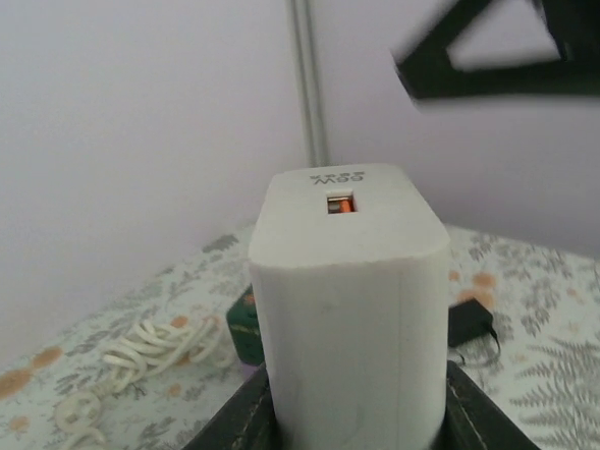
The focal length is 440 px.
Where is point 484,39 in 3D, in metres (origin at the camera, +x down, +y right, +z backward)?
(-0.242, 0.239, -0.547)

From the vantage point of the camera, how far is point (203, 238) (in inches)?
26.86

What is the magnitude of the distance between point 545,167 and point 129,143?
53.6cm

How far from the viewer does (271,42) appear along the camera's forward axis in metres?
0.687

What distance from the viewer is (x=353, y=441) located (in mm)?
65

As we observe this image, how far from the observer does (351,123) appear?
748 mm

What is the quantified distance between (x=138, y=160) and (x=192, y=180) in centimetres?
8.5

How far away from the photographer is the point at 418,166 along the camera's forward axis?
2.282 ft

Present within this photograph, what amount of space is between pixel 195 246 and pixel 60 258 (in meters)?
0.182

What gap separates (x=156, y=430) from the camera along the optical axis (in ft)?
1.333

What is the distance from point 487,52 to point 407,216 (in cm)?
58.2

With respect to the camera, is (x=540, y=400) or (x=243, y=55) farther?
(x=243, y=55)

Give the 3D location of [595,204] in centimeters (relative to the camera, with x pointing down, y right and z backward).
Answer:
(-2.8, 38.8, -53.6)

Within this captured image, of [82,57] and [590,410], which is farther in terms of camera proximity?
[82,57]

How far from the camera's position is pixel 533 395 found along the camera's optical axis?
36.5cm

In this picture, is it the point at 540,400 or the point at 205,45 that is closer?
the point at 540,400

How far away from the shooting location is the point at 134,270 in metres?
0.607

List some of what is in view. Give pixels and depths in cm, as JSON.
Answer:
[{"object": "plug", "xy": [350, 279], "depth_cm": 5.5}]
